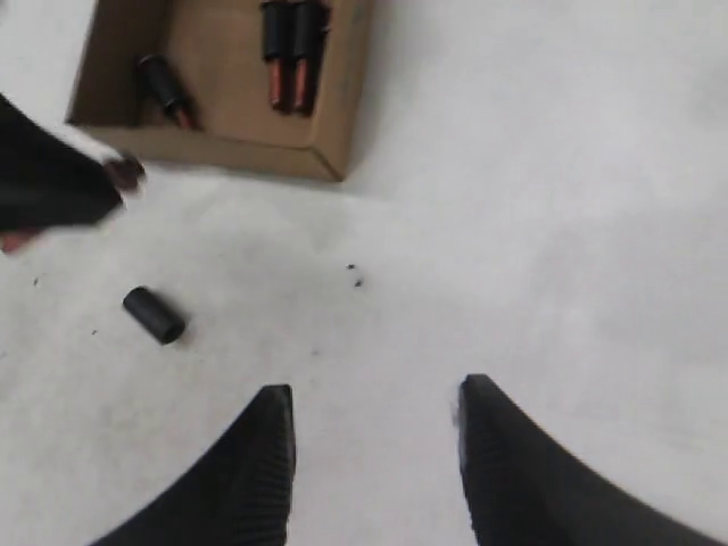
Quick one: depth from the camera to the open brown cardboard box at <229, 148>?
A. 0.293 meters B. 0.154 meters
A
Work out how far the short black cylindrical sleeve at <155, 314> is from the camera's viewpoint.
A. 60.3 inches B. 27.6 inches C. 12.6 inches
C
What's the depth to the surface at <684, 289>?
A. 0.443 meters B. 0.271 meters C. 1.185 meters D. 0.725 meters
B
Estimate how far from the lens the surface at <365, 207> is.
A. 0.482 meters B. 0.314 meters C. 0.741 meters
B
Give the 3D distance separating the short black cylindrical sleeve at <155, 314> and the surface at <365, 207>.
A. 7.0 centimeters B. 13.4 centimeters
B
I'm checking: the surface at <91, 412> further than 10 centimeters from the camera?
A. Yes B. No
A
